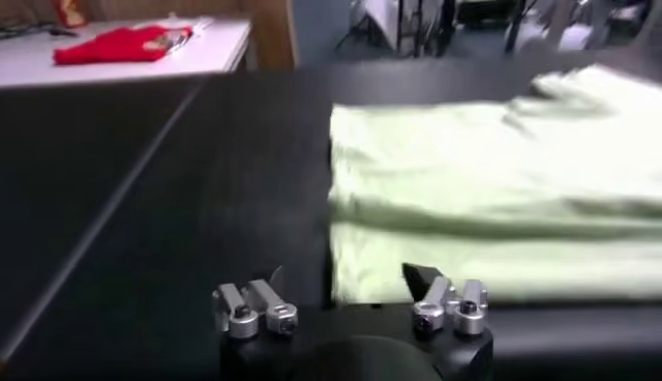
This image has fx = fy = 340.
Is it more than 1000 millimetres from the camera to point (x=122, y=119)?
no
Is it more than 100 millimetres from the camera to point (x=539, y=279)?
yes
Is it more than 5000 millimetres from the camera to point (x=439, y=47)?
no
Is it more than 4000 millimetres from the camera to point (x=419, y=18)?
no
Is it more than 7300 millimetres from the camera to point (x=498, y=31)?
no
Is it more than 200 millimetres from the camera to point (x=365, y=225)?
yes
